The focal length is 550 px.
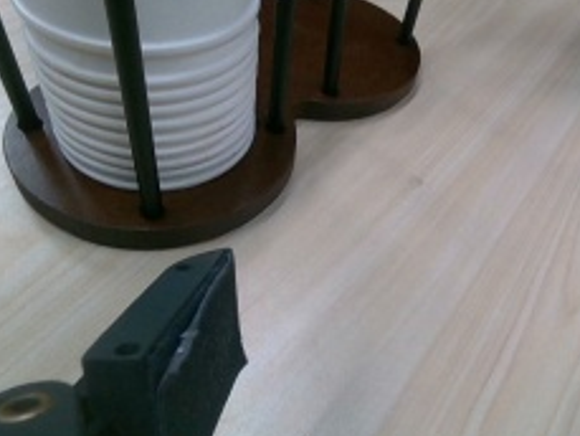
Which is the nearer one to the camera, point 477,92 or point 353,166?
point 353,166

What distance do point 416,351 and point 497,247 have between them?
62mm

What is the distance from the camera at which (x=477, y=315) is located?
7.39 inches

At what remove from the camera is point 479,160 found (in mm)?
245

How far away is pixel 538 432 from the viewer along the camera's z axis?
6.26 inches

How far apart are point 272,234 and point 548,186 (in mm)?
128

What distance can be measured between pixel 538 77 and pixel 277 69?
17.2cm

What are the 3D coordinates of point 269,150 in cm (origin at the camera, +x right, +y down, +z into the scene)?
(-0.7, -2.6, 22.2)

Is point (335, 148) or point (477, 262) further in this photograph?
point (335, 148)

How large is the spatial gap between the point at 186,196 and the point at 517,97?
186 millimetres

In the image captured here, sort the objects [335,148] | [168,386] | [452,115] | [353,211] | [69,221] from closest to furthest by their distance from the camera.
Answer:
[168,386], [69,221], [353,211], [335,148], [452,115]

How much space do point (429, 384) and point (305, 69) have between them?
15.8cm

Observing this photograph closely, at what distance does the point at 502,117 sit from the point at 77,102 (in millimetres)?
195

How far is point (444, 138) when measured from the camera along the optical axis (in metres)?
0.255

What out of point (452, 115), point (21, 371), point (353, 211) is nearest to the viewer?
point (21, 371)

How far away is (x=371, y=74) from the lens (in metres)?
0.265

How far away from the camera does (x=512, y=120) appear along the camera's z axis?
26.9 cm

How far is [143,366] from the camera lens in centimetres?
6.8

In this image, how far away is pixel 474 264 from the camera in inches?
8.00

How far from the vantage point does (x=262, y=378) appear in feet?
0.552

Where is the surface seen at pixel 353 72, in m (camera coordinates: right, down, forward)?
(0.031, -0.069, 0.264)

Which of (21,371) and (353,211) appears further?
(353,211)

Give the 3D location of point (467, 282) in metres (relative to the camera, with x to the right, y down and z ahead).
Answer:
(0.066, 0.024, 0.197)
